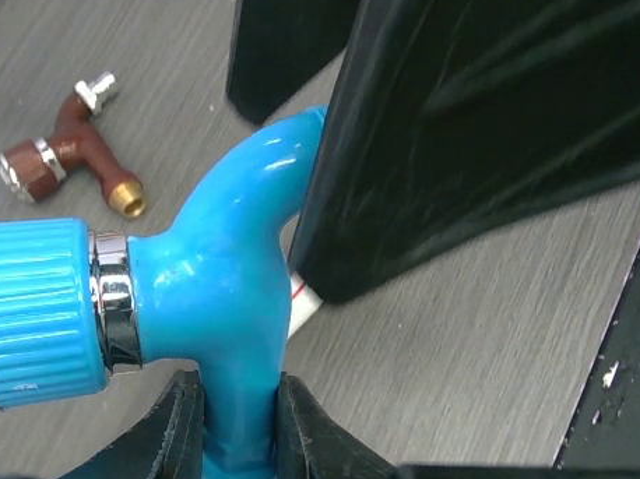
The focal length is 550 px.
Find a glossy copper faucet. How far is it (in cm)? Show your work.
Pixel: (35, 165)
Edge pixels: (0, 175), (108, 148)
Size in the image = sqrt((108 - 0)**2 + (175 - 148)**2) = 111 px
Actual size ~ 7.3 cm
Distance = focal length * actual size / size in the image = 550 * 7.3 / 111 = 36.2 cm
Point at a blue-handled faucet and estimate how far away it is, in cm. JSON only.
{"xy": [42, 307], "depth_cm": 9.6}
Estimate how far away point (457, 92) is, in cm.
6.8
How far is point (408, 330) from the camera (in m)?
0.331
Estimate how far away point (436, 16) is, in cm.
6.2
